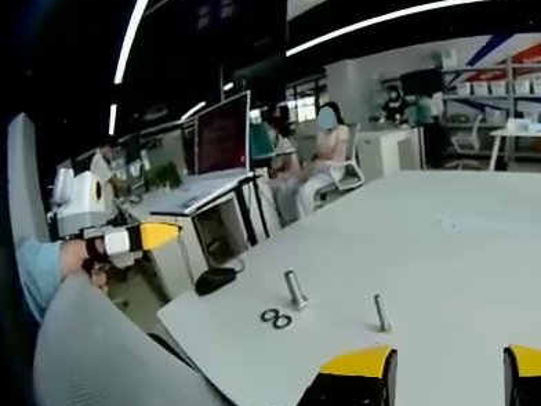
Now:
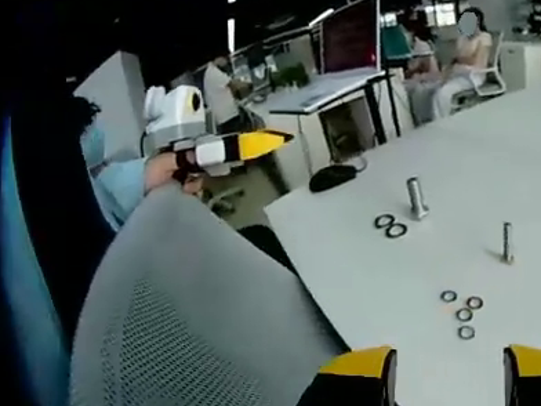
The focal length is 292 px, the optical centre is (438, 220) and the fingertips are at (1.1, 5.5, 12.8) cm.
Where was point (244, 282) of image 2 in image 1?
[160, 380]
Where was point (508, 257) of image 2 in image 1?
[385, 326]
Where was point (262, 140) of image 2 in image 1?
[160, 230]
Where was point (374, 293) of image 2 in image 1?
[275, 379]
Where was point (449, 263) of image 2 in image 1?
[333, 341]
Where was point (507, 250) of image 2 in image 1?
[383, 320]
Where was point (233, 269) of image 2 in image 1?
[148, 367]
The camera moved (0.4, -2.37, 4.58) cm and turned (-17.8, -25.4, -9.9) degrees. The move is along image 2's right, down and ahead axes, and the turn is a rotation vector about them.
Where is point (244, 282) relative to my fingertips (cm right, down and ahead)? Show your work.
In image 1: (160, 380)
Lens distortion: too large to triangulate
Depth by eye ≈ 26.1 cm
Right of the camera ≈ -21.1 cm
Down from the camera ≈ 6.8 cm
From the fingertips = (right, down, depth) - fingertips = (-21.1, 6.8, 26.1) - (1.1, 5.5, 12.8) = (-22.2, 1.3, 13.3) cm
Between the fingers? no
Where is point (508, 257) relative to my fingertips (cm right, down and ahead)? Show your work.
In image 1: (385, 326)
Lens distortion: too large to triangulate
Depth by eye ≈ 35.3 cm
Right of the camera ≈ 8.6 cm
Down from the camera ≈ 4.6 cm
From the fingertips = (right, down, depth) - fingertips = (8.6, 4.6, 35.3) - (1.1, 5.5, 12.8) = (7.5, -0.9, 22.5) cm
Between the fingers? no
